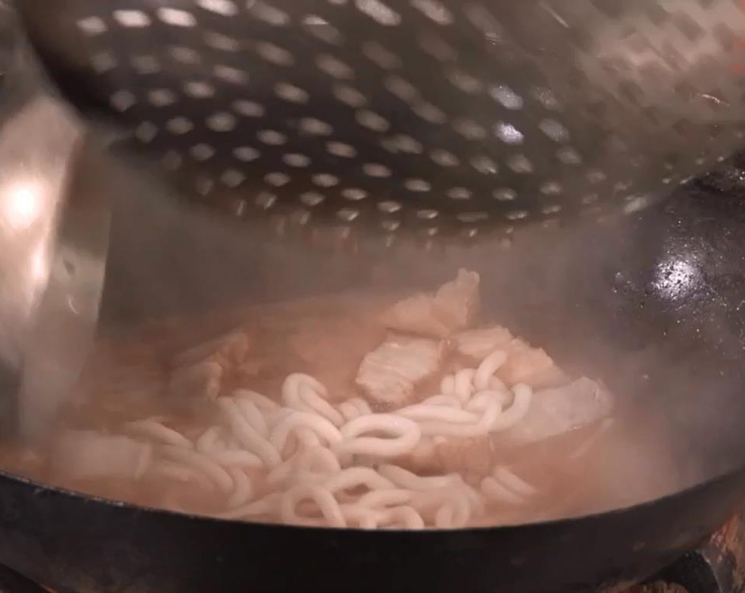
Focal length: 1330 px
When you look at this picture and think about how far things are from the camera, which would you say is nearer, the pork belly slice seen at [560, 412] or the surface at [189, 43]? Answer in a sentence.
From the camera's viewpoint, the closer of the pork belly slice seen at [560, 412] and the surface at [189, 43] is the surface at [189, 43].

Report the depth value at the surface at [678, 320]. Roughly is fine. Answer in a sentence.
The distance between the lens and the surface at [678, 320] is 50cm.

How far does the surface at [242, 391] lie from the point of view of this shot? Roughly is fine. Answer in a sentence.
The picture puts the surface at [242, 391] at a depth of 48cm.

